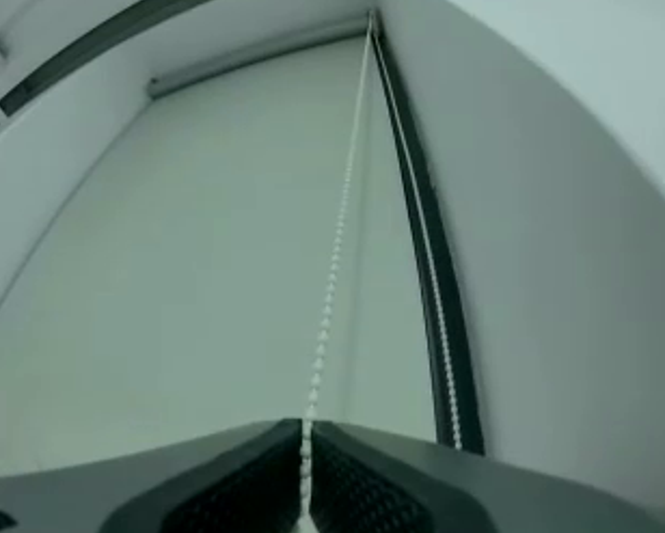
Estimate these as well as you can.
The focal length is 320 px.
Give me the range from the camera to the spot at [363, 214]. (in millimetres) Roughly is fine.
Answer: Around 390 mm
Hey, which is nearer the camera, the spot at [286, 33] or the spot at [255, 370]?
Answer: The spot at [255, 370]
which one is more distant the spot at [454, 270] or the spot at [413, 376]
Answer: The spot at [454, 270]
Quick one: depth of the spot at [394, 339], in millimetres? Roughly is fine.
Answer: Around 290 mm
Give me the range from the camera to the spot at [68, 406]. (in millimetres) Roughly is fine.
Answer: Around 304 mm
Estimate the distance that separates the spot at [363, 214] and the spot at [286, 33]. (in millimetres) Roughly is fine.
Answer: Around 840 mm
